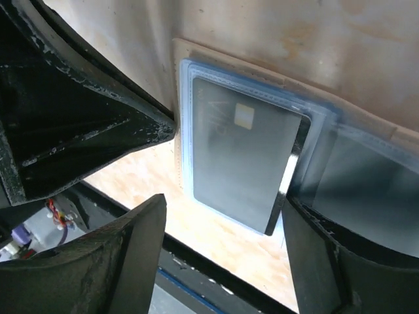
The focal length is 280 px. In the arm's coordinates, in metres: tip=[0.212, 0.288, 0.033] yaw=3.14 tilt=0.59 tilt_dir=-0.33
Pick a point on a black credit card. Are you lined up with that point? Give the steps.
Black credit card: pixel (242, 153)
Spot straight below the gripper: (240, 179)
Gap right in the picture ~ 0.000 m
Gap up in the picture ~ 0.019 m
Picture right, in the arm's axes = (cos(yaw), sin(yaw)) = (cos(3.14), sin(3.14)) = (-1.000, 0.002)
Picture up, in the arm's axes = (-sin(yaw), cos(yaw)) = (-0.002, -1.000)
Move = gap right * picture right + gap up * picture up = 0.000 * (-1.000, 0.002) + 0.019 * (-0.002, -1.000) = (0.000, -0.019) m
Target = tip + move = (0.212, 0.288) + (0.000, -0.019) = (0.212, 0.269) m
Length of the move = sqrt(0.000**2 + (-0.019)**2) = 0.019 m
Lined up (within 0.02 m)? 0.019 < 0.02, so yes
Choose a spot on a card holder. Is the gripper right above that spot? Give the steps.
Card holder: pixel (412, 189)
Spot straight below the gripper: (240, 179)
Gap right in the picture ~ 0.076 m
Gap up in the picture ~ 0.032 m (measured parallel to the ground, though from here the point appears below the landing spot)
Picture right, in the arm's axes = (cos(yaw), sin(yaw)) = (cos(3.14), sin(3.14)) = (-1.000, 0.002)
Picture up, in the arm's axes = (-sin(yaw), cos(yaw)) = (-0.002, -1.000)
Move = gap right * picture right + gap up * picture up = 0.076 * (-1.000, 0.002) + 0.032 * (-0.002, -1.000) = (-0.076, -0.032) m
Target = tip + move = (0.212, 0.288) + (-0.076, -0.032) = (0.136, 0.256) m
Length of the move = sqrt((-0.076)**2 + (-0.032)**2) = 0.082 m
Lined up (within 0.02 m)? 0.082 >= 0.02, so no
